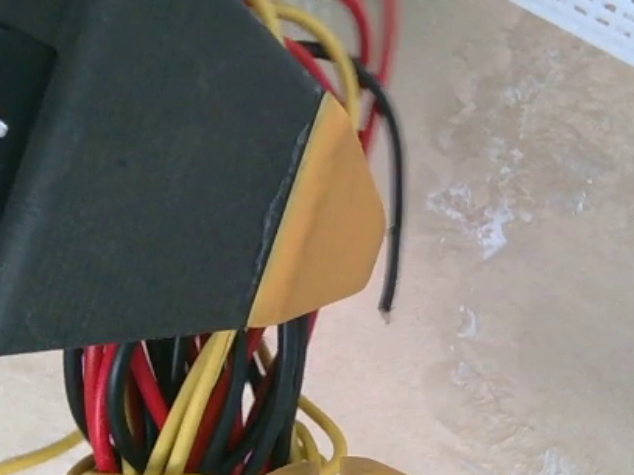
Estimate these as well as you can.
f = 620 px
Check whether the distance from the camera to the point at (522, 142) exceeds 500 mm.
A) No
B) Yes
A) No
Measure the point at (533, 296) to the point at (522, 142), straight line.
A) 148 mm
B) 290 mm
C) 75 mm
C) 75 mm
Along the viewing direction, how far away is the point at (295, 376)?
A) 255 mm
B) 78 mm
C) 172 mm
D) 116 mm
D) 116 mm
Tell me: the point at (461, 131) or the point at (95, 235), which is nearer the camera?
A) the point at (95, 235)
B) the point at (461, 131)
A) the point at (95, 235)
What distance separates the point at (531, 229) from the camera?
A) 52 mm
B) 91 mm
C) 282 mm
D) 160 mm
C) 282 mm
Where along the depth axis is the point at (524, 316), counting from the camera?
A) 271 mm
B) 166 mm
A) 271 mm
